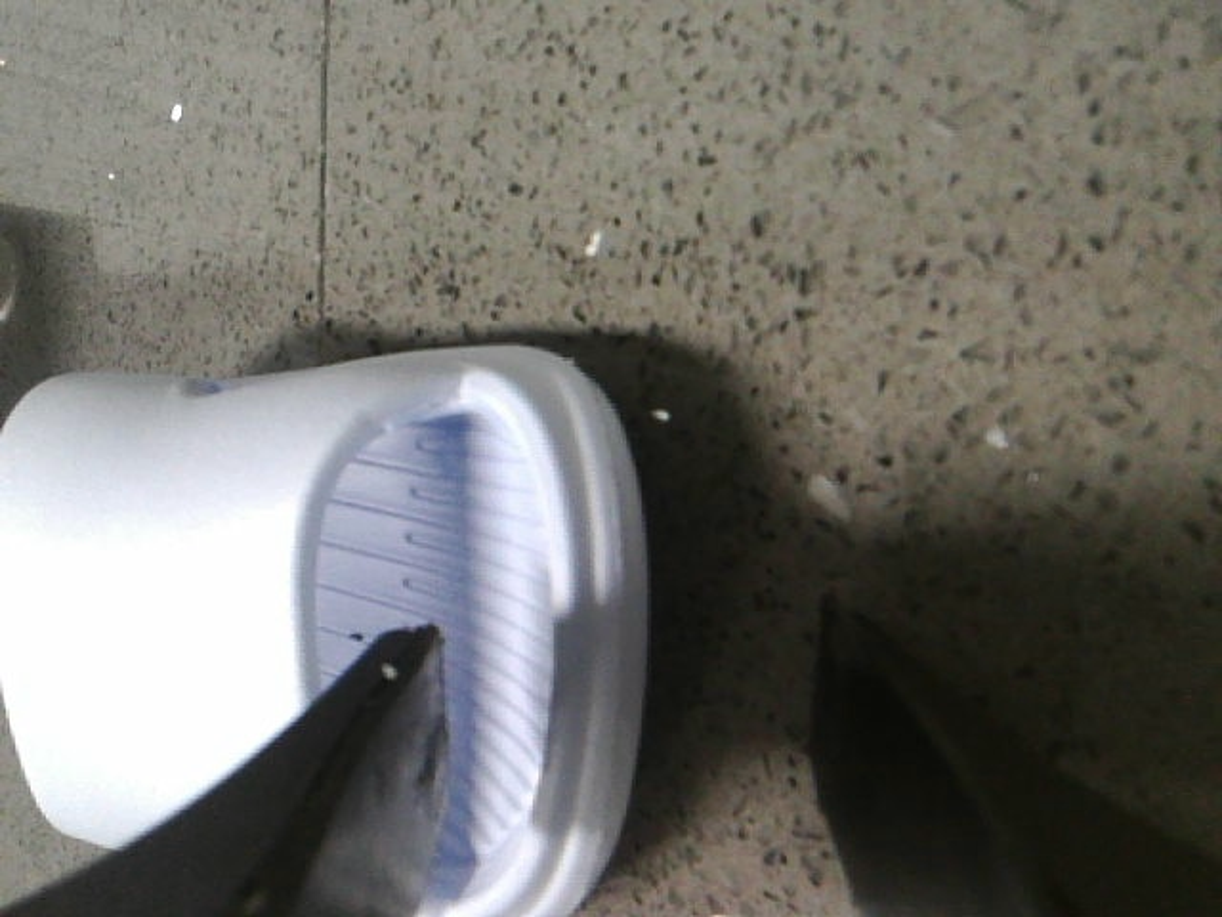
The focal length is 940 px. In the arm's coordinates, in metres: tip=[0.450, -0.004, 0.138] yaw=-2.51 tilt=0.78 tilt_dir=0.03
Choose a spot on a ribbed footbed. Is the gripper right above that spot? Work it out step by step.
Ribbed footbed: pixel (430, 520)
Spot straight below the gripper: (646, 689)
Error right in the picture ≈ -0.044 m
Error up in the picture ≈ 0.021 m
Picture right, in the arm's axes = (cos(yaw), sin(yaw)) = (cos(-2.51), sin(-2.51)) = (-0.807, -0.590)
Picture up, in the arm's axes = (-sin(yaw), cos(yaw)) = (0.590, -0.807)
Move = error right × picture right + error up × picture up = -0.044 × (-0.807, -0.590) + 0.021 × (0.590, -0.807) = (0.048, 0.009) m
Target = tip + move = (0.450, -0.004) + (0.048, 0.009) = (0.498, 0.005) m
Distance to move = √(0.048² + 0.009²) = 0.049 m
Lined up (within 0.02 m)? 0.049 ≥ 0.02, so no
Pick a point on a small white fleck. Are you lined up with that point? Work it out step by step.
Small white fleck: pixel (825, 491)
Spot straight below the gripper: (646, 689)
Error right in the picture ≈ 0.013 m
Error up in the picture ≈ 0.024 m
Picture right, in the arm's axes = (cos(yaw), sin(yaw)) = (cos(-2.51), sin(-2.51)) = (-0.807, -0.590)
Picture up, in the arm's axes = (-sin(yaw), cos(yaw)) = (0.590, -0.807)
Move = error right × picture right + error up × picture up = 0.013 × (-0.807, -0.590) + 0.024 × (0.590, -0.807) = (0.004, -0.027) m
Target = tip + move = (0.450, -0.004) + (0.004, -0.027) = (0.454, -0.031) m
Distance to move = √(0.004² + (-0.027)²) = 0.027 m
Lined up (within 0.02 m)? 0.027 ≥ 0.02, so no
